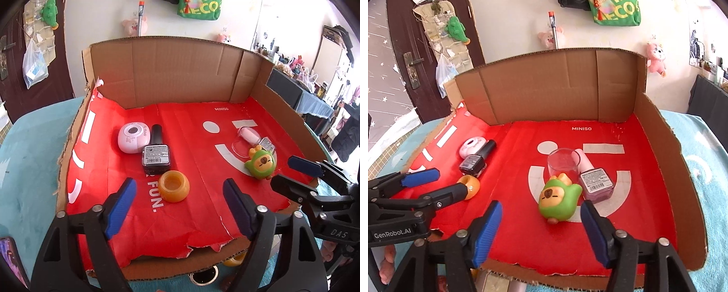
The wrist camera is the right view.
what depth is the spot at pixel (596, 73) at 231 mm
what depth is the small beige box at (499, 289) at 88 mm
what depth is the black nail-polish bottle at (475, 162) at 215 mm
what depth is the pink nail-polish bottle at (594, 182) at 163 mm
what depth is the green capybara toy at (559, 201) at 136 mm
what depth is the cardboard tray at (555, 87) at 264 mm
